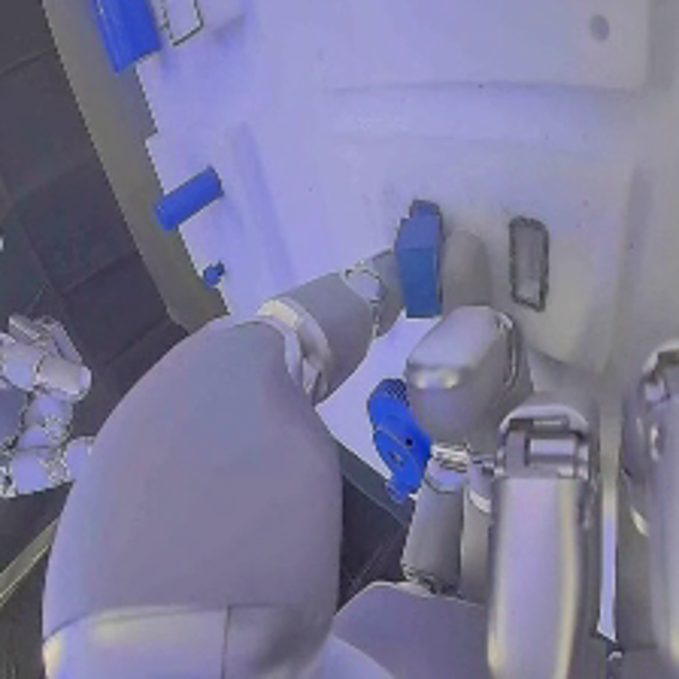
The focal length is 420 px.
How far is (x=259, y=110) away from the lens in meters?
0.181

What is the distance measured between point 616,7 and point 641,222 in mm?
42

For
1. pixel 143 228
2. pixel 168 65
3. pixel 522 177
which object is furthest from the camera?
pixel 143 228

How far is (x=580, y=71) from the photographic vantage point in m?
0.071

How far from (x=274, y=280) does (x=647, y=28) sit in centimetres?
21.3

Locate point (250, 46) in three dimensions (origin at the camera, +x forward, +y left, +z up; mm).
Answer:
(162, 41, 102)

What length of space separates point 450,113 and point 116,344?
48.45 inches

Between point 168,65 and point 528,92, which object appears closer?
point 528,92

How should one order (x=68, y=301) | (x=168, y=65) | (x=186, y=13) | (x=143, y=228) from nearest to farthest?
(x=186, y=13) < (x=168, y=65) < (x=143, y=228) < (x=68, y=301)

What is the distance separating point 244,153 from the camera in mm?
205

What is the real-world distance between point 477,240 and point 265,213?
5.40 inches

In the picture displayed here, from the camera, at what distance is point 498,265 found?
0.116 metres

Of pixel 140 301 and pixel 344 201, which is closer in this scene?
pixel 344 201

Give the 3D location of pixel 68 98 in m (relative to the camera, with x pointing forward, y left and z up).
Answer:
(0.828, 0.668, 0.466)

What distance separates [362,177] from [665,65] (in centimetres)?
10.4

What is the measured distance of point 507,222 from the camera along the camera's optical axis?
0.107m

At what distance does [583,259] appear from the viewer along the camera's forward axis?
0.306ft

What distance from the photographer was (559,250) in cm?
9.8

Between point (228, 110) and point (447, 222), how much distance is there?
0.139m

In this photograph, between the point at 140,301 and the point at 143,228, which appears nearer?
the point at 143,228

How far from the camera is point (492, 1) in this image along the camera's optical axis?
78 mm

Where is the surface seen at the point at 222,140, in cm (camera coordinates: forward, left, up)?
(20.5, 6.3, 8.4)

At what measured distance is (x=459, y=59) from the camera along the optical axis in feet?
0.304
